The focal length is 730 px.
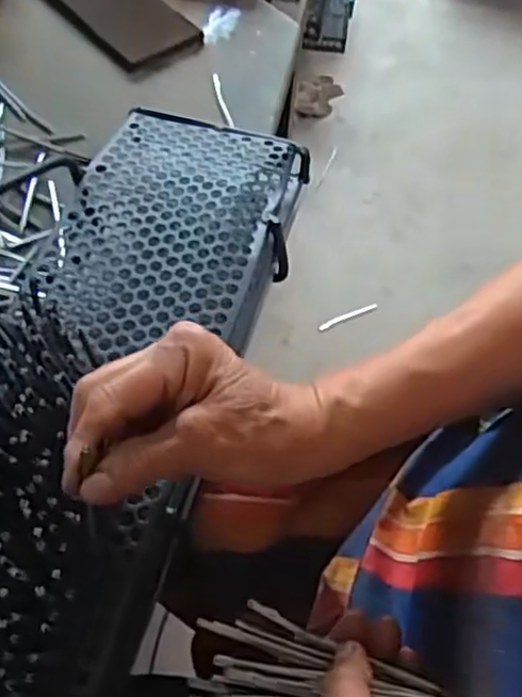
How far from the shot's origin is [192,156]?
53.6 cm

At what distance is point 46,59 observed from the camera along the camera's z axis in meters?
0.680

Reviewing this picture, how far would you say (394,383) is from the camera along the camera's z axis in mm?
341

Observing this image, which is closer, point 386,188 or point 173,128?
point 173,128

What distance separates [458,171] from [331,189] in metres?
0.234

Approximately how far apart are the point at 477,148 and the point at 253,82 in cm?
77.6

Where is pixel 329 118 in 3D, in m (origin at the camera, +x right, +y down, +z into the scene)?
(0.129, -0.432, 1.349)

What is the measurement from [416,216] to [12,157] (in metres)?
0.778

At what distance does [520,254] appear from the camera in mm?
1241

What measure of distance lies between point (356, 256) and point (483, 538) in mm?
892

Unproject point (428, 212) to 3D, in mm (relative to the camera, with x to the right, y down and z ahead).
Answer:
(289, -234, 1243)

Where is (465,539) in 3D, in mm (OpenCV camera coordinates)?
(98, 92, 355)

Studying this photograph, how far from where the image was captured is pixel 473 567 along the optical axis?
0.339 m

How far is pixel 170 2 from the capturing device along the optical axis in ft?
2.383

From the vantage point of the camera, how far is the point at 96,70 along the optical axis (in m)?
0.680

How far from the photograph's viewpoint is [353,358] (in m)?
1.131

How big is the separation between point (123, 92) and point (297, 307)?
53.4cm

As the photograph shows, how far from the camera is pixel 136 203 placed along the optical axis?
50.8 centimetres

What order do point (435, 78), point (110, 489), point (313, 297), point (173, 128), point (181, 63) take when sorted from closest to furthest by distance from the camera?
point (110, 489) < point (173, 128) < point (181, 63) < point (313, 297) < point (435, 78)

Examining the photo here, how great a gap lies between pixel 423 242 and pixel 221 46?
0.621 metres

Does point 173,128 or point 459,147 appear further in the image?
point 459,147

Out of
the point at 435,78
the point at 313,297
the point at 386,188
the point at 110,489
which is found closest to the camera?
the point at 110,489

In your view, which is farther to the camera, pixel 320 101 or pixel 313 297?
pixel 320 101
